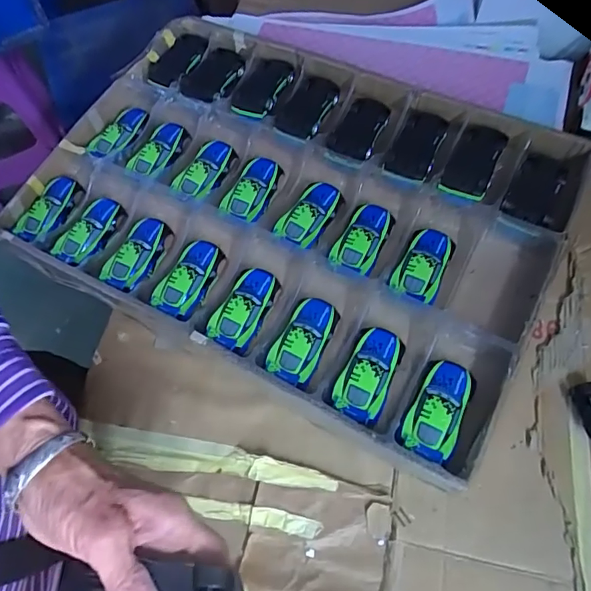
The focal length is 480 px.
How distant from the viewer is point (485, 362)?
0.530 m

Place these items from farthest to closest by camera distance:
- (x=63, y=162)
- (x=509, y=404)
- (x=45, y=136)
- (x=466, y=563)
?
(x=45, y=136)
(x=63, y=162)
(x=509, y=404)
(x=466, y=563)

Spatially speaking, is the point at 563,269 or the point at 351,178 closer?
the point at 563,269

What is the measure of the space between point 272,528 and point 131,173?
477 mm

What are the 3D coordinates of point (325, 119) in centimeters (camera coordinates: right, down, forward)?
(4.2, -24.8, 67.9)

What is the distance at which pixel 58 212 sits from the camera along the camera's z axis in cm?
64.5

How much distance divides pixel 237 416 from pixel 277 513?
10.9 centimetres

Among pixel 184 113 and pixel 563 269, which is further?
pixel 184 113

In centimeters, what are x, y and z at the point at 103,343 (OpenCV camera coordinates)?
(-23.8, 6.0, 59.3)

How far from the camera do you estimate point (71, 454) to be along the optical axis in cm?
28.2

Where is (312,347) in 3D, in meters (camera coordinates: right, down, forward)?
(0.018, 0.057, 0.535)

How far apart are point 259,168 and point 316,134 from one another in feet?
0.296

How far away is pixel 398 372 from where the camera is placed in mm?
544

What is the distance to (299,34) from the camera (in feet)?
2.560

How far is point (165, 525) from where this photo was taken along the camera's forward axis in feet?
0.936

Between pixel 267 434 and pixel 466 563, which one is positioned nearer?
pixel 466 563

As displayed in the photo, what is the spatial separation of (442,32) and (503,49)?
0.094 meters

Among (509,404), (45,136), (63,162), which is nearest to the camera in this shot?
(509,404)

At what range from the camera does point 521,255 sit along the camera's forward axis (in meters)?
0.584

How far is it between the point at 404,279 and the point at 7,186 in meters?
1.424

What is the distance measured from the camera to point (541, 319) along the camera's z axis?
1.865 ft

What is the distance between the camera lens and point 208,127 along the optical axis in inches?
27.05

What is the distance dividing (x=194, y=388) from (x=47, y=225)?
1.008 ft
